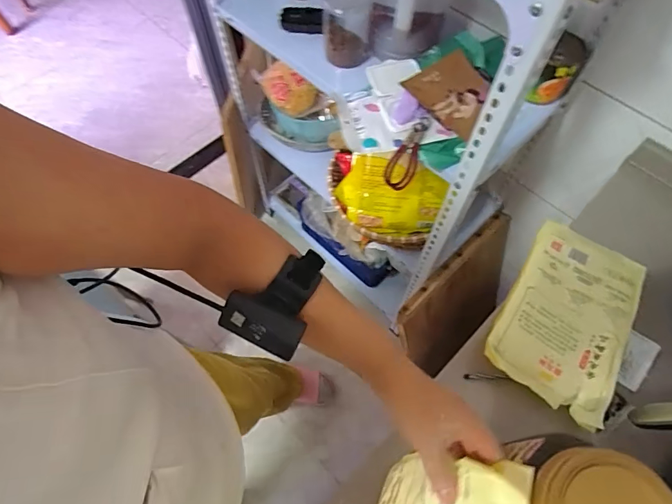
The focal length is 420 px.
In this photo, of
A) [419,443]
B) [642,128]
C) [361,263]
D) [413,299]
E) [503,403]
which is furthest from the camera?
[361,263]

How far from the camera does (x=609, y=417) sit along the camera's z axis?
0.577 metres

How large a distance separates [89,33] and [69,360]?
233.3 centimetres

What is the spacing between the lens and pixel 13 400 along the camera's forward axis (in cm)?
23.2

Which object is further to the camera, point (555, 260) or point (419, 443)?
point (555, 260)

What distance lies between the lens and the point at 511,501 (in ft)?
1.153

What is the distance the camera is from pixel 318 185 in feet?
4.092

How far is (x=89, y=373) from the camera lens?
0.893 ft

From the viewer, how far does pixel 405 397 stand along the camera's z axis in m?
0.385

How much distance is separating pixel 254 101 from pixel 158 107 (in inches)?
35.41

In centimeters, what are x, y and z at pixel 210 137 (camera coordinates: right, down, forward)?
(-51.7, -46.9, 173.7)

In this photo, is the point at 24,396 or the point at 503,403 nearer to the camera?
the point at 24,396

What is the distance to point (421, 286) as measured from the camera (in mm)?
1001

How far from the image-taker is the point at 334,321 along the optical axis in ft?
1.274

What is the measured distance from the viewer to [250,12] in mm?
869

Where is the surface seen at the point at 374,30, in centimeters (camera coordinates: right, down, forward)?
(7.1, -41.1, 78.5)

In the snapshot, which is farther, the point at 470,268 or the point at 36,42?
the point at 36,42

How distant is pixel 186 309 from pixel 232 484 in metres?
1.060

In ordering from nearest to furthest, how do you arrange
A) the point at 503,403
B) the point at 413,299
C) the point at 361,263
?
the point at 503,403, the point at 413,299, the point at 361,263

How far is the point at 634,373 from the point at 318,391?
88.8 centimetres

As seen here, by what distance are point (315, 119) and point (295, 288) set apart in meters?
0.807

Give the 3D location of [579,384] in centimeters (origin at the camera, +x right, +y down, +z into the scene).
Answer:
(32.2, 17.6, 56.0)

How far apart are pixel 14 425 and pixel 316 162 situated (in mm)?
1016
